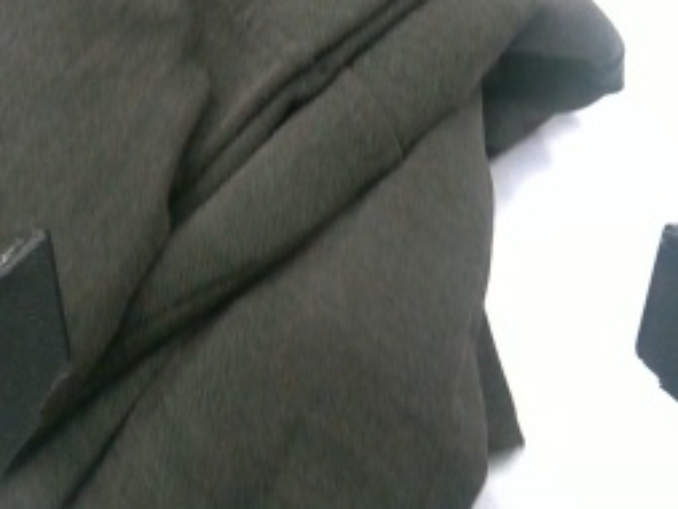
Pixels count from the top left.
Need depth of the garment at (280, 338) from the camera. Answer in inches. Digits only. 4.9
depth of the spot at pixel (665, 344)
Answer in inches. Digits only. 3.4
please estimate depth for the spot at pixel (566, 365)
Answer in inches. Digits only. 5.8
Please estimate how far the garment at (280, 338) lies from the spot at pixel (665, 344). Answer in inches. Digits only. 2.8
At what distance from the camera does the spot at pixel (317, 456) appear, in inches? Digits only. 4.8
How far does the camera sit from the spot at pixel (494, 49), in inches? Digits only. 5.6
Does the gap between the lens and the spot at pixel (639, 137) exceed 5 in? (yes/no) yes
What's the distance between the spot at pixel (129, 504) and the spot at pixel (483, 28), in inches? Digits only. 5.3
